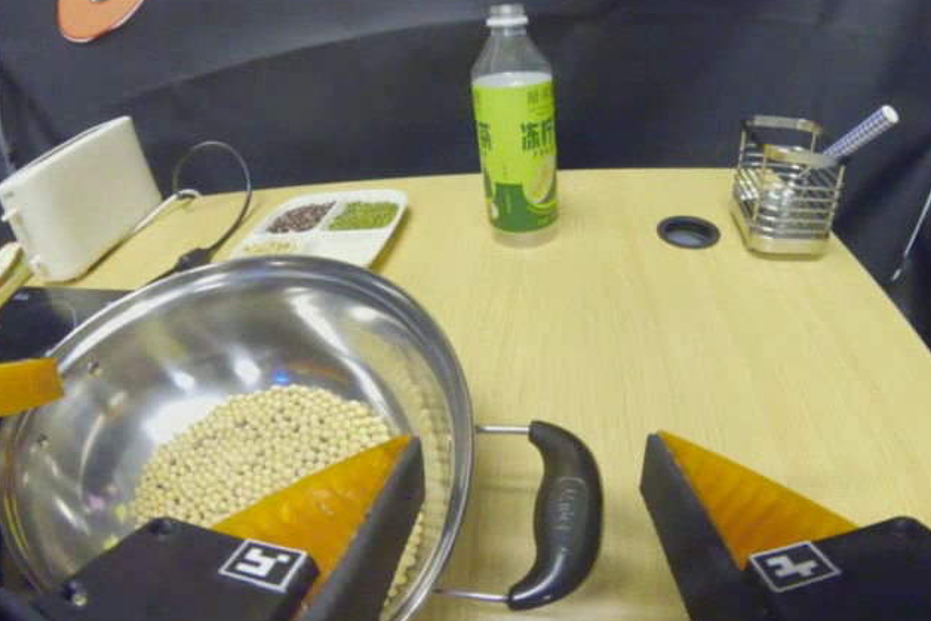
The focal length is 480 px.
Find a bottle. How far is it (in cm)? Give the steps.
Position in the image: (515, 125)
Edges: (474, 124), (554, 115)
Size in the image = √((554 − 474)² + (124 − 115)²) = 81 px
Real size ≈ 6.0 cm
Depth = focal length × real size ÷ size in the image = 480 × 6.0 ÷ 81 = 35.6 cm
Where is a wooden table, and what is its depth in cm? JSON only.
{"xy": [704, 354], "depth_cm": 27.2}
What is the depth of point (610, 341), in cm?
28.9
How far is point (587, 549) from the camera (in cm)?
11.8
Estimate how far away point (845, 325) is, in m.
0.278
